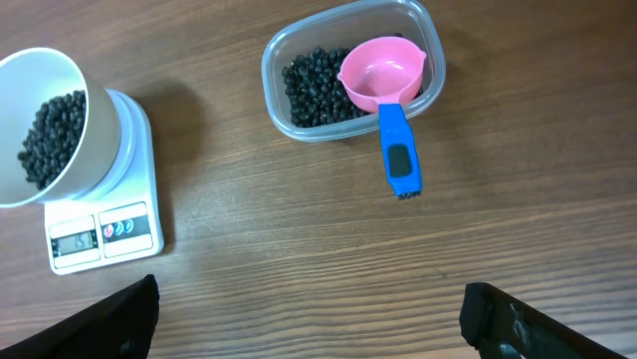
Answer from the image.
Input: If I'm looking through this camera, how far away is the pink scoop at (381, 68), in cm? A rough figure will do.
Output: 32 centimetres
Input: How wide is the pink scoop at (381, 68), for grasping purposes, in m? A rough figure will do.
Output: 0.07 metres
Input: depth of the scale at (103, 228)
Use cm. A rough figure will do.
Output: 38 centimetres
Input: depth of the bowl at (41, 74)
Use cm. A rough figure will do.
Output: 36 centimetres
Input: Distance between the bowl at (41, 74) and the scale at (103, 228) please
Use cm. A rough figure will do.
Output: 19 centimetres
